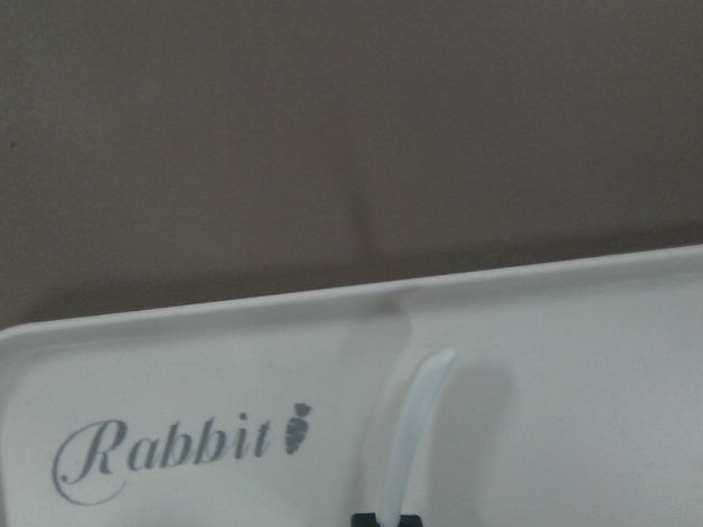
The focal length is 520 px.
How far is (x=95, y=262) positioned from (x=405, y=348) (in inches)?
4.21

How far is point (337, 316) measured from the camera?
0.560 feet

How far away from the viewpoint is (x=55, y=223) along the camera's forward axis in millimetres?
173

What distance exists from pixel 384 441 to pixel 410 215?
0.247ft

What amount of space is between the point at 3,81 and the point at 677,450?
256 millimetres

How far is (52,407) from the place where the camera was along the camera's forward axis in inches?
6.74

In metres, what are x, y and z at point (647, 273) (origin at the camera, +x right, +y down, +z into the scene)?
(0.098, 0.003, 0.172)

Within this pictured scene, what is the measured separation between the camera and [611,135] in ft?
0.567

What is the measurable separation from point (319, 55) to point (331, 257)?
0.220 feet

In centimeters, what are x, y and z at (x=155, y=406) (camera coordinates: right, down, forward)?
(-6.5, 4.7, 17.1)

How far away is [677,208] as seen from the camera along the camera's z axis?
0.568 feet

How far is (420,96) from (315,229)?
0.184 ft

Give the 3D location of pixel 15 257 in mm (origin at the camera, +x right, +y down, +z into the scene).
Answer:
(-112, -2, 173)

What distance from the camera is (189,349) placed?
6.74 inches

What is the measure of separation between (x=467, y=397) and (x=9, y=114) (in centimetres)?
17.9

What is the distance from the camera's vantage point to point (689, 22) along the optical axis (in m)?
0.172

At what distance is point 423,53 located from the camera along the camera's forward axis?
17.2 centimetres

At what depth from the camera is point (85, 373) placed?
6.73 inches
